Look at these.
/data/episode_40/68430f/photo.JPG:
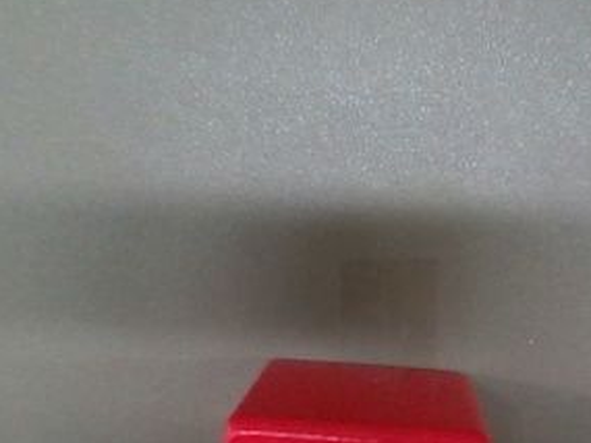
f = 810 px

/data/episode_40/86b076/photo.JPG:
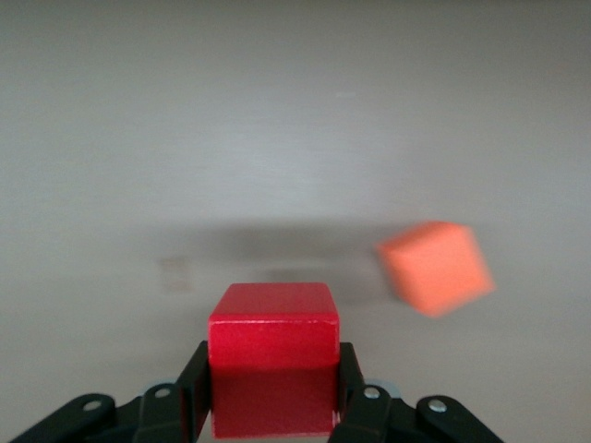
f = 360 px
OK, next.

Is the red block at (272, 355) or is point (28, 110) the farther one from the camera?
Point (28, 110)

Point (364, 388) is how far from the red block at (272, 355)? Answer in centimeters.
Around 3.5 cm

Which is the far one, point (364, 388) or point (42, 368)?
Point (42, 368)

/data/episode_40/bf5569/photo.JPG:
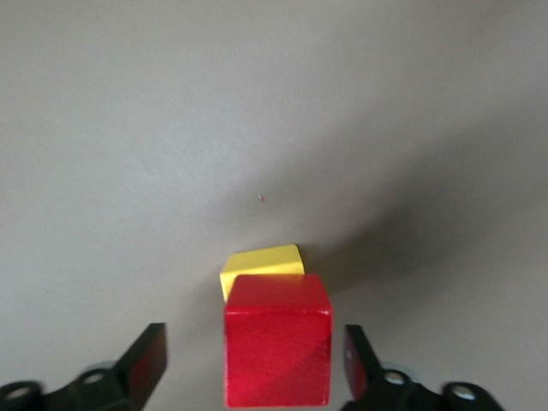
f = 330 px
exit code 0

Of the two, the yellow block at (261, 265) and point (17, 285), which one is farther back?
Point (17, 285)

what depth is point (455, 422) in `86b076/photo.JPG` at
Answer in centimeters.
Around 9.8 cm

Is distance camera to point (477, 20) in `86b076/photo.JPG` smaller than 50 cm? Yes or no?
Yes

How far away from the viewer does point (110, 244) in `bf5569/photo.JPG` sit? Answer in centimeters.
Around 23.9 cm

